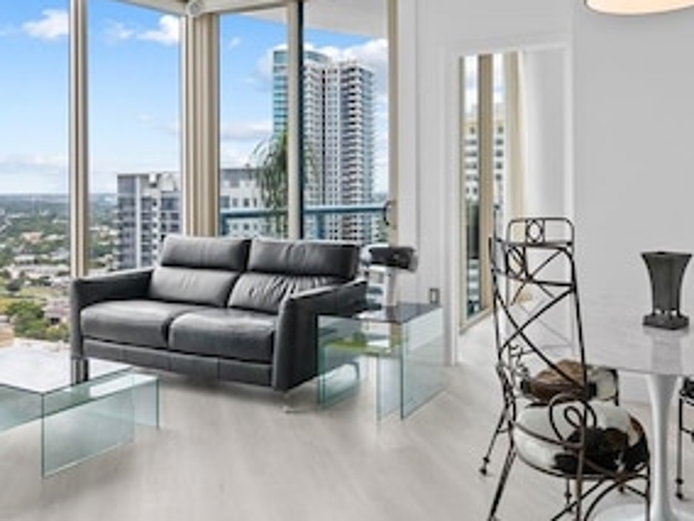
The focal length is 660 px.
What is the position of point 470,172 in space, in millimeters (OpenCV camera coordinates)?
(1068, -761, 5436)

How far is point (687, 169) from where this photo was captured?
133 inches

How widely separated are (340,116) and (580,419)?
3.84 m

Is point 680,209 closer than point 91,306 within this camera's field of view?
Yes

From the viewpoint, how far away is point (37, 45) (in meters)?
4.87

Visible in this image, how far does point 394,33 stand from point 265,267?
1919mm

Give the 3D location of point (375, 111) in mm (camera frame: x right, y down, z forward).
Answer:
(242, -1170, 4997)

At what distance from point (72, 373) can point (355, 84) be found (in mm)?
2919

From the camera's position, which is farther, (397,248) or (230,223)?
(230,223)

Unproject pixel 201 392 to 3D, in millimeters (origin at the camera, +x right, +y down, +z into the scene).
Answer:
(-831, 755, 4136)

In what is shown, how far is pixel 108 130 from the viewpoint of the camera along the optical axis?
17.4ft

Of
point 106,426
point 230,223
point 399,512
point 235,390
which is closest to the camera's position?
point 399,512

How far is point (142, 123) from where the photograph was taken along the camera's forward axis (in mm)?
5528

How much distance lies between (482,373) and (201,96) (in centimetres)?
335

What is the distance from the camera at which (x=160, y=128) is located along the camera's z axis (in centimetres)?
565

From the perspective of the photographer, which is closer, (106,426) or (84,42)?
(106,426)

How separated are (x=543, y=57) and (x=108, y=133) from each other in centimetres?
383

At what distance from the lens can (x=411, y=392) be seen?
3705 millimetres

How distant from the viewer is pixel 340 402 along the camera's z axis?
12.7 ft

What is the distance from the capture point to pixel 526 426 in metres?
2.05

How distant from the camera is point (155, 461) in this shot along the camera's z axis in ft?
10.4

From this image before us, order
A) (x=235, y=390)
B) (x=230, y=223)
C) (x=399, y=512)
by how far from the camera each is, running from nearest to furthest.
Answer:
(x=399, y=512) < (x=235, y=390) < (x=230, y=223)

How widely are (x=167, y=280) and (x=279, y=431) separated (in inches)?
73.3
